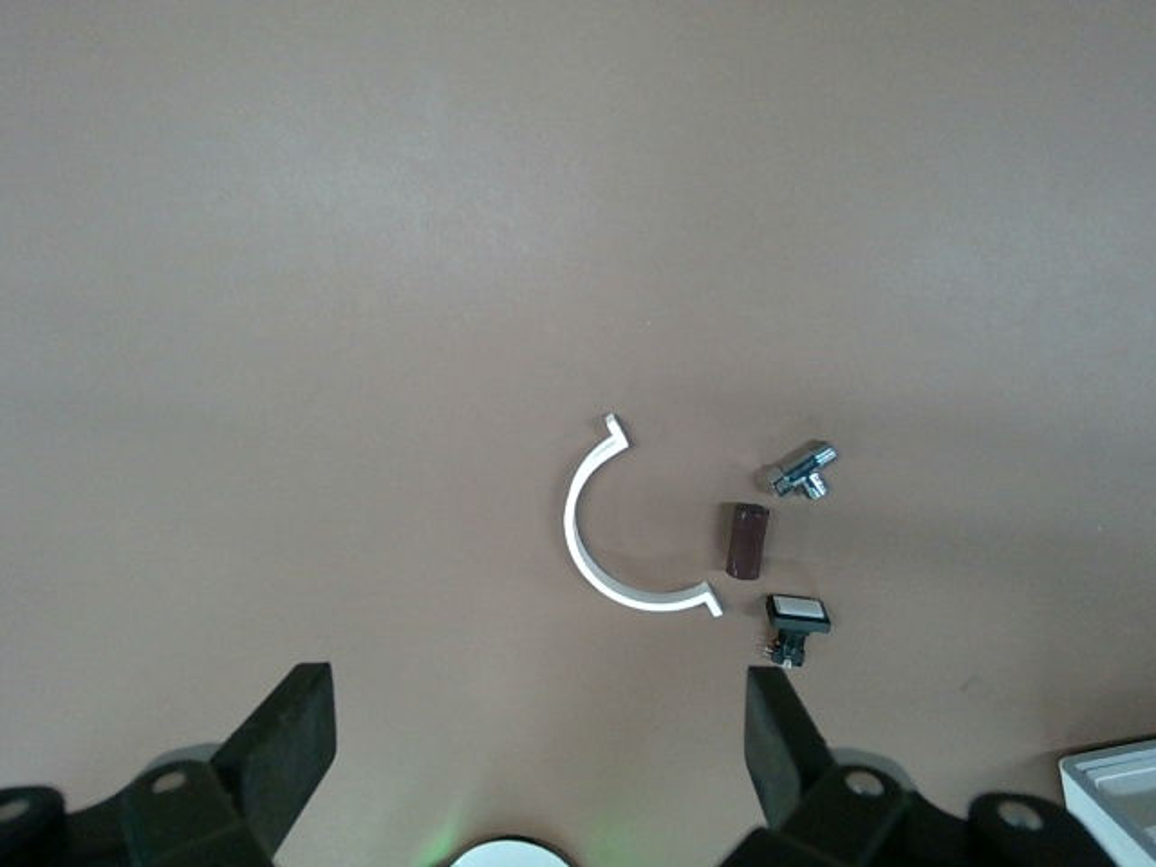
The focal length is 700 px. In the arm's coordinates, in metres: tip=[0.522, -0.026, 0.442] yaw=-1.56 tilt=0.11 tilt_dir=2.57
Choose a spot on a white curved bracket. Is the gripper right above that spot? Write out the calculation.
White curved bracket: at (616, 443)
Where the gripper would land: (603, 420)
Gap right in the picture ≈ 0.012 m
Gap up in the picture ≈ -0.016 m
Picture right, in the arm's axes = (cos(yaw), sin(yaw)) = (cos(-1.56), sin(-1.56)) = (0.011, -1.000)
Picture up, in the arm's axes = (-sin(yaw), cos(yaw)) = (1.000, 0.011)
Move = gap right × picture right + gap up × picture up = 0.012 × (0.011, -1.000) + (-0.016) × (1.000, 0.011) = (-0.016, -0.012) m
New position = tip + move = (0.522, -0.026) + (-0.016, -0.012) = (0.506, -0.038) m
Length of the move = √((-0.016)² + (-0.012)²) = 0.02000 m
Lined up (within 0.02 m)? 0.02000 ≥ 0.02, so no
